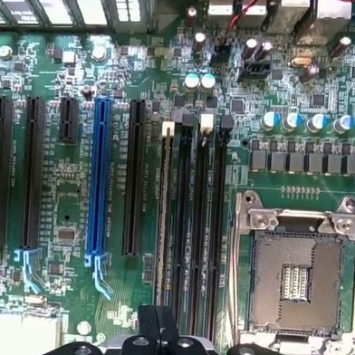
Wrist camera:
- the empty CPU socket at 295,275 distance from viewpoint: 204 millimetres
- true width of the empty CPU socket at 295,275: 49 millimetres
